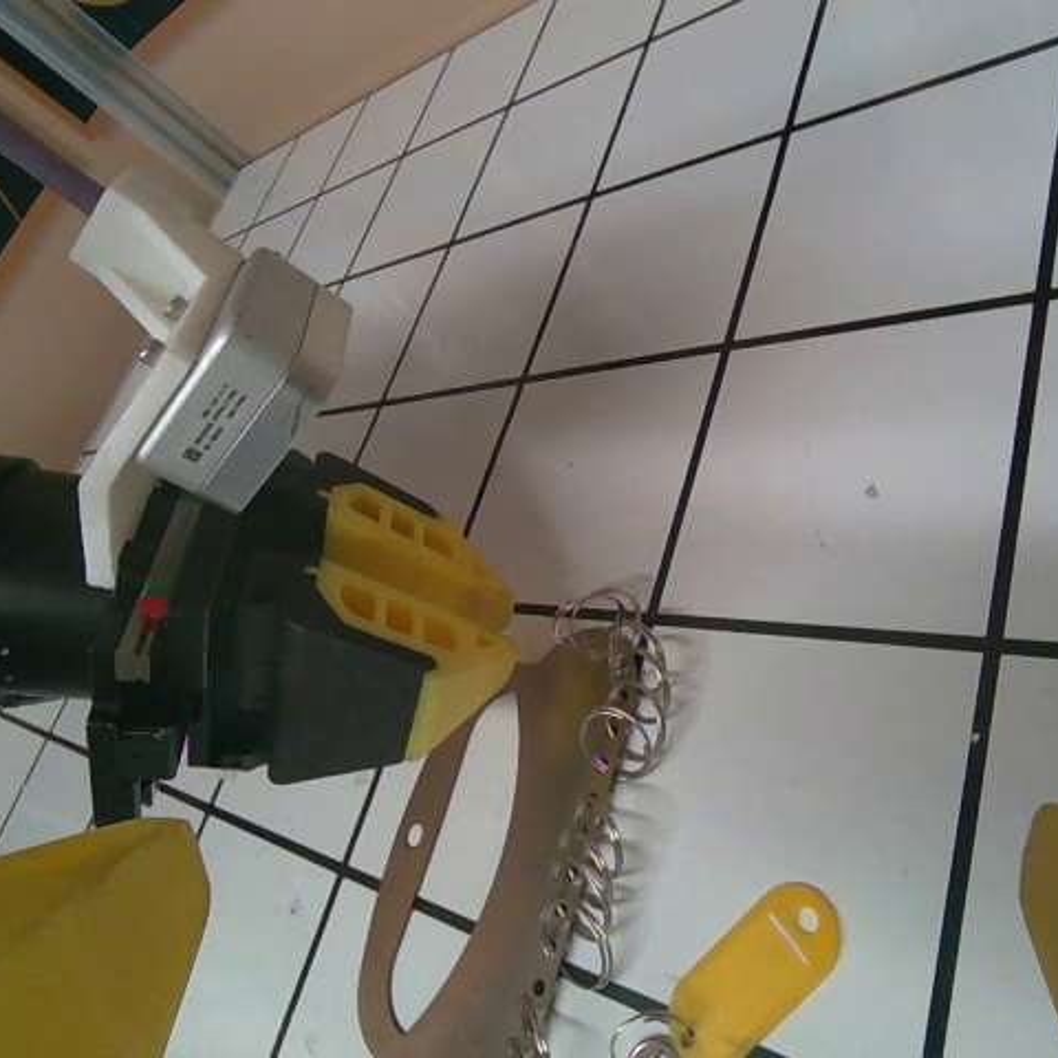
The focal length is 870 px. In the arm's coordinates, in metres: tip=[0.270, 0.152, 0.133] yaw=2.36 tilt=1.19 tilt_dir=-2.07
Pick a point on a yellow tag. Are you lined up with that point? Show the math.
Yellow tag: pixel (779, 953)
Going straight down, the gripper lands at: (965, 1001)
Error right in the image ≈ -0.038 m
Error up in the image ≈ 0.013 m
Image right, in the arm's axes = (cos(yaw), sin(yaw)) = (cos(2.36), sin(2.36)) = (-0.710, 0.704)
Image up, in the arm's axes = (-sin(yaw), cos(yaw)) = (-0.704, -0.710)
Move = error right · image right + error up · image up = -0.038 · (-0.710, 0.704) + 0.013 · (-0.704, -0.710) = (0.018, -0.036) m
New position = tip + move = (0.270, 0.152) + (0.018, -0.036) = (0.288, 0.116) m
Length of the move = √(0.018² + (-0.036)²) = 0.040 m
Lined up (within 0.02 m)? 0.040 ≥ 0.02, so no
